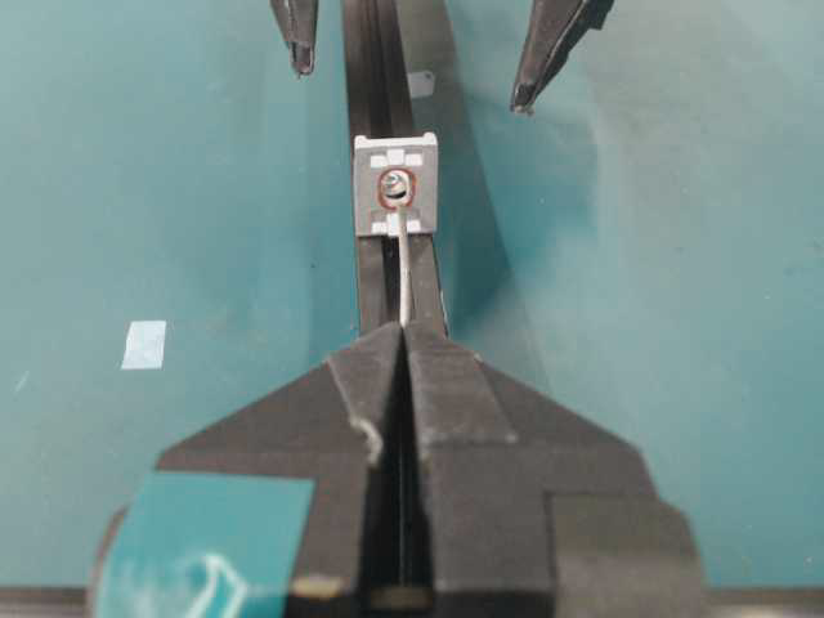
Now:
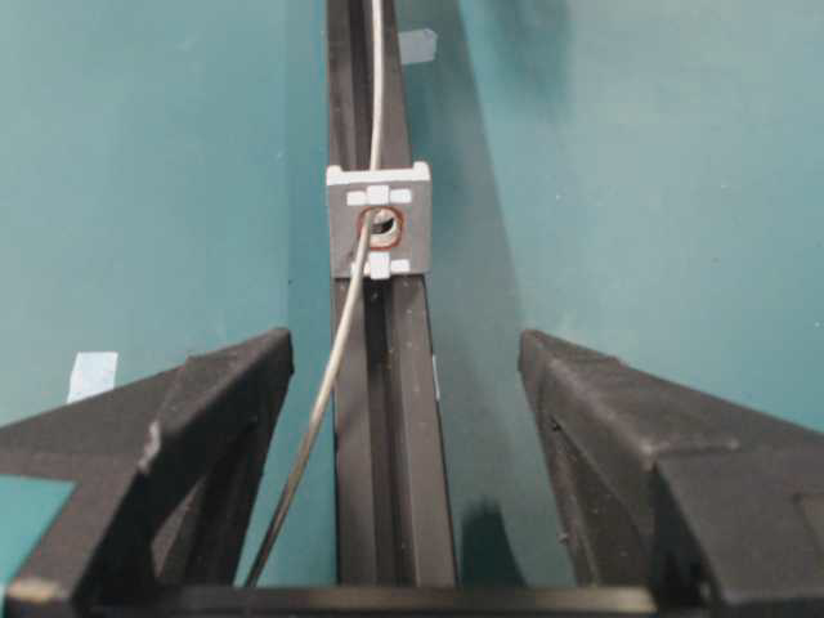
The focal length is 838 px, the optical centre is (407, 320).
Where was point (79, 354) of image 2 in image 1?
[132, 323]
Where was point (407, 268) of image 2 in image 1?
[418, 227]
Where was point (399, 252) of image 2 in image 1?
[412, 213]
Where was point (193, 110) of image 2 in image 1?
[225, 135]
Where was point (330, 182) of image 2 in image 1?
[357, 146]
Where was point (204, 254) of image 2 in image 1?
[237, 245]
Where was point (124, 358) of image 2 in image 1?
[171, 325]
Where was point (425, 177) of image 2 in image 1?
[433, 142]
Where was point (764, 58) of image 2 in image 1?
[717, 93]
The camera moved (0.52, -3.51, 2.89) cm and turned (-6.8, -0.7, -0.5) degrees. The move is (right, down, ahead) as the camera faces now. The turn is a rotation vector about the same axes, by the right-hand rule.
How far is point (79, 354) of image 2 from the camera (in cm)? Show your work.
Match in image 1: (132, 323)
Lens distortion: small
With the camera's turn undone = (132, 323) rotated by (6.8, 0.7, 0.5) degrees = (142, 221)
Parallax in y = 221 - 354 = -133 px
Pixels from centre = 221 - 320 = -99 px
Depth = (focal length · move down - pixels from centre · move ahead) / parallax = (838 · (-3.51) - (-99) · 2.89) / (-133) = (-2941.38 - (-286.11)) / (-133) = -2655.27 / (-133) = 20.0 cm
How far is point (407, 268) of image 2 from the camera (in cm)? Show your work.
Match in image 1: (418, 227)
Lens distortion: small
With the camera's turn undone = (418, 227) rotated by (6.8, 0.7, 0.5) degrees = (430, 125)
Parallax in y = 125 - 268 = -143 px
Pixels from centre = 125 - 320 = -195 px
Depth = (focal length · move down - pixels from centre · move ahead) / parallax = (838 · (-3.51) - (-195) · 2.89) / (-143) = (-2941.38 - (-563.55)) / (-143) = -2377.83 / (-143) = 16.6 cm
